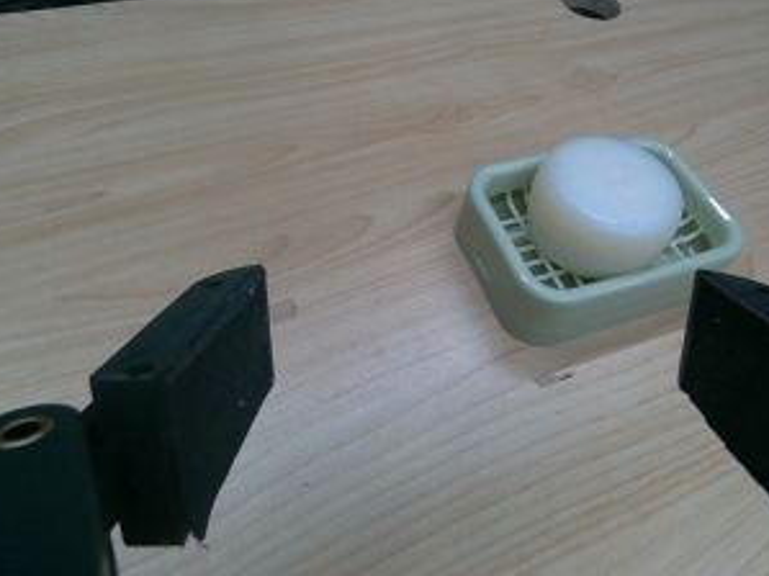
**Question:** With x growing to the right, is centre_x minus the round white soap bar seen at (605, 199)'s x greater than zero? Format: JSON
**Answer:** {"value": "no"}

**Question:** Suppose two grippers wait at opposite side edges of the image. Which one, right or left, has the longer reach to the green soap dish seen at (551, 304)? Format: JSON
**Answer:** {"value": "left"}

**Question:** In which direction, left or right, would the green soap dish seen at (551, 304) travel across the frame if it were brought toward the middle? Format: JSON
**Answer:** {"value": "left"}

